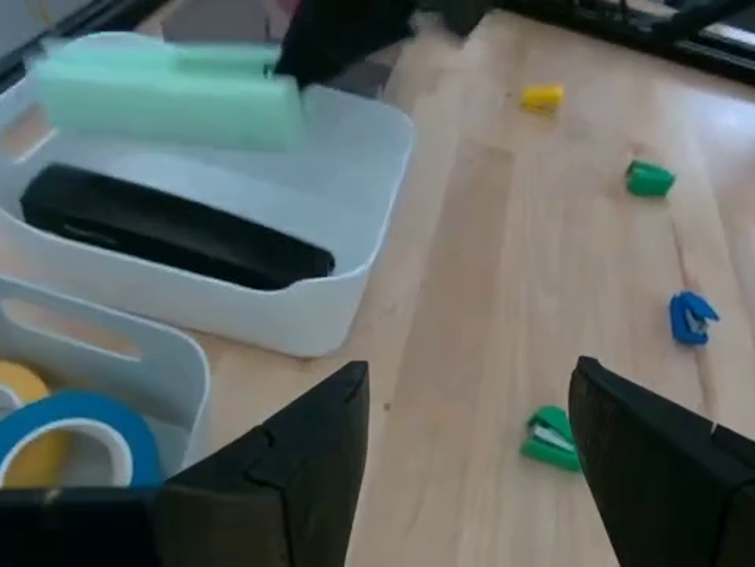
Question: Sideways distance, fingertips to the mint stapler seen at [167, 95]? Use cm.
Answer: 12.7 centimeters left, roughly.

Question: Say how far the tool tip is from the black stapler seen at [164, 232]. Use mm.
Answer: Close to 190 millimeters.

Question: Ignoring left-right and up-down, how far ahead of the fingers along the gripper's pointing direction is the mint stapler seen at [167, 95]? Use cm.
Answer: It's 15.2 centimeters.

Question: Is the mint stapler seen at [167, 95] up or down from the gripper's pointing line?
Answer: Shift up.

